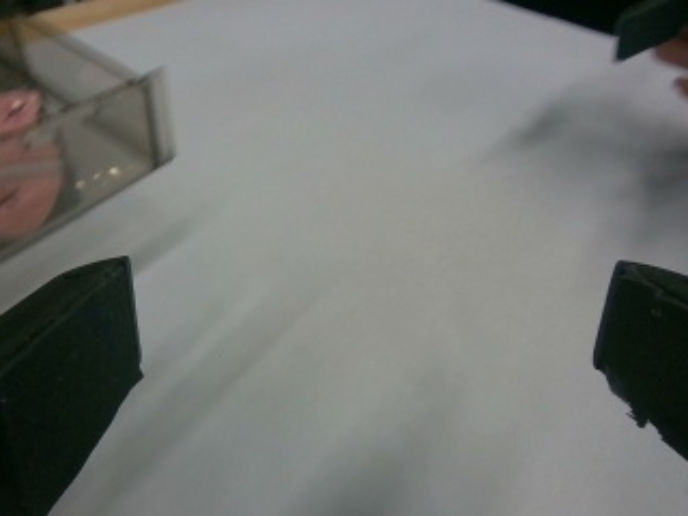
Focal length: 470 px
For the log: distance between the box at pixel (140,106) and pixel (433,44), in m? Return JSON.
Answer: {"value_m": 0.335}
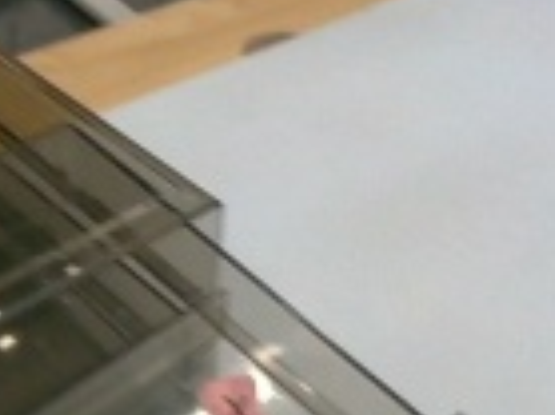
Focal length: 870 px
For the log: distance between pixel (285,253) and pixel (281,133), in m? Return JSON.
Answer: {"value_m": 0.082}
